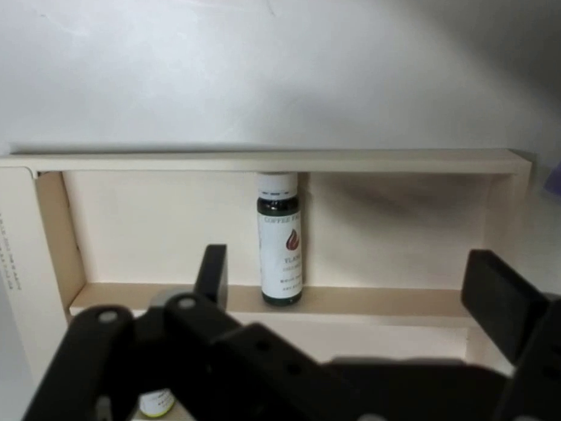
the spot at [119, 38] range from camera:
23 cm
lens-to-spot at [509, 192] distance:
23 cm
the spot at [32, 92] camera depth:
24 cm
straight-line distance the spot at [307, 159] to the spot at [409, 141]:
6 cm
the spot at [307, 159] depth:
23 cm
